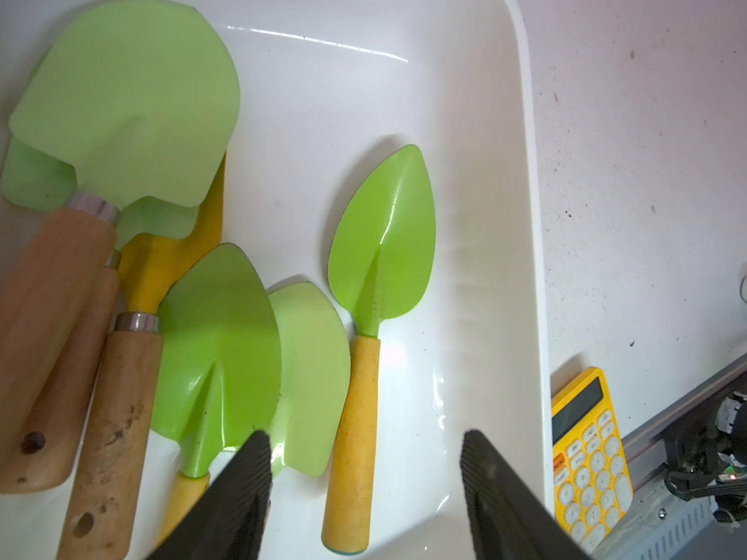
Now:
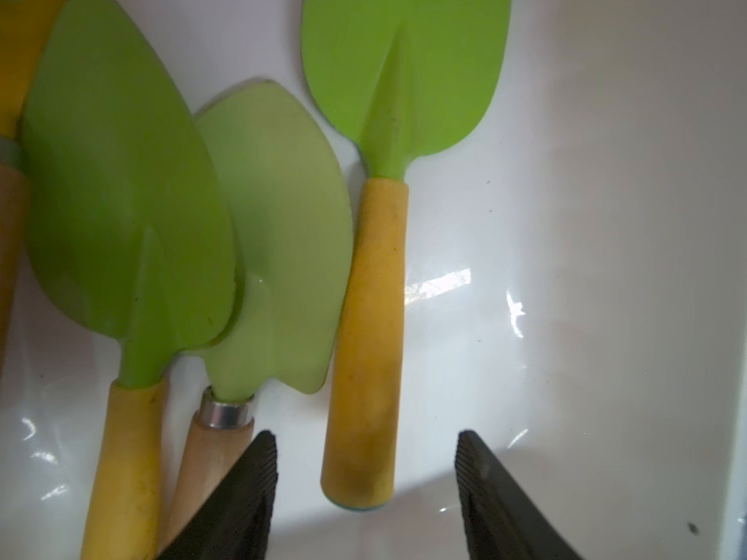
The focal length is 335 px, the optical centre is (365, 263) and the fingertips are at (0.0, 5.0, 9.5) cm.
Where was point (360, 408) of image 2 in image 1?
[352, 483]
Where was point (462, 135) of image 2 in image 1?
[409, 308]
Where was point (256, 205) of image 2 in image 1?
[292, 353]
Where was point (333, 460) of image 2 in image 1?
[331, 521]
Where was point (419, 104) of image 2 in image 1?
[387, 293]
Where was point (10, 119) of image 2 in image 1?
[157, 303]
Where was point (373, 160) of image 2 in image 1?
[361, 324]
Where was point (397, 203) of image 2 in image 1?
[375, 352]
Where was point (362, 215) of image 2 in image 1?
[354, 358]
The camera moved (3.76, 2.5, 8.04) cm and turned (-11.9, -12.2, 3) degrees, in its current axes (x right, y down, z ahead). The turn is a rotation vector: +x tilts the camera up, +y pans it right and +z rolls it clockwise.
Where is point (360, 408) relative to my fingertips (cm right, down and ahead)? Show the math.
Same point in image 1: (352, 483)
Lens distortion: small
Without the rotation = (352, 483) rotated by (11.9, 12.2, -3) degrees = (431, 395)
Shift in x = 431 − 360 = 71 px
Pixels from centre = 431 − 365 = 66 px
Depth = (focal length × move right − pixels from centre × move ahead) ÷ shift = (335 × 3.76 − 66 × 8.04) ÷ 71 = (1259.6 − 530.64) ÷ 71 = 728.96 ÷ 71 = 10.3 cm
Right of the camera ≈ -0.2 cm
Down from the camera ≈ 4.2 cm
Offset = (right, down, depth) − fingertips = (-0.2, 4.2, 10.3) − (0.0, 5.0, 9.5) = (-0.2, -0.8, 0.8) cm
Between the fingers? maybe
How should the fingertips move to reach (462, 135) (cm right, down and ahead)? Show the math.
Same point in image 1: (409, 308)
Lens distortion: small, but non-square pixels can throw off triangulation
Depth by eye ≈ 12.1 cm
Right of the camera ≈ 3.5 cm
Down from the camera ≈ -4.3 cm
Offset = (right, down, depth) − fingertips = (3.5, -4.3, 12.1) − (0.0, 5.0, 9.5) = (3.5, -9.3, 2.6) cm
Between the fingers? no
